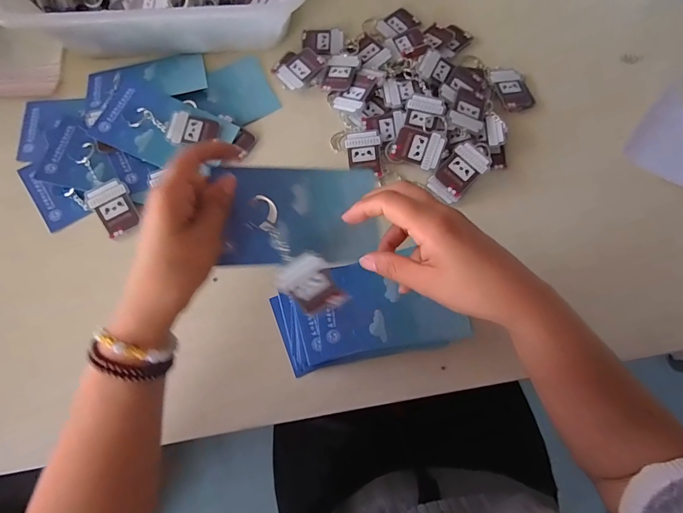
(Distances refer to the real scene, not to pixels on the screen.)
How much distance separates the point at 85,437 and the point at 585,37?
84.6 cm

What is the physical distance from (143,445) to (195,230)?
0.16 metres

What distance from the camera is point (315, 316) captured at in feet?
1.17

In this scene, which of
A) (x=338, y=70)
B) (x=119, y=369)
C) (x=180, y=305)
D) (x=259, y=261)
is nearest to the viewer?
(x=119, y=369)

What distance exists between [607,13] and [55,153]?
0.78 metres

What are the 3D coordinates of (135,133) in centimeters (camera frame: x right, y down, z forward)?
(-21.7, -12.9, 41.6)

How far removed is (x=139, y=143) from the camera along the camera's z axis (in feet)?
1.36

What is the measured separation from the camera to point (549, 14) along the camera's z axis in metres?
0.68

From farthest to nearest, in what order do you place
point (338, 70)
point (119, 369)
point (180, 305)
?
point (338, 70)
point (180, 305)
point (119, 369)

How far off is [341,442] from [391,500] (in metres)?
0.14

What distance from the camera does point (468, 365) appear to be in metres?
0.36

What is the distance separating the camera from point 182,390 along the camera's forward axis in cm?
39.0

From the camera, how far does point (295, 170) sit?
31.8cm

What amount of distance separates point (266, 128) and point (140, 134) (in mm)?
132

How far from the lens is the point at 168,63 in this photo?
46.5cm

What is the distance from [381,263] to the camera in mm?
284

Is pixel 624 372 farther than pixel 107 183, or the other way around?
pixel 107 183

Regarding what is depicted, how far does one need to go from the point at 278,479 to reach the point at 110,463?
1.179 ft

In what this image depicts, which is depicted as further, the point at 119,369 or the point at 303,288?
the point at 303,288

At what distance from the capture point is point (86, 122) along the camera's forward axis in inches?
16.43

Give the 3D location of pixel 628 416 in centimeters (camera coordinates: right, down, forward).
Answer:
(20.5, 11.4, 28.1)

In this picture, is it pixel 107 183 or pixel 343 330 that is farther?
pixel 107 183

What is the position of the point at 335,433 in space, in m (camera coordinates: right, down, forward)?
(-0.009, 0.256, 0.570)
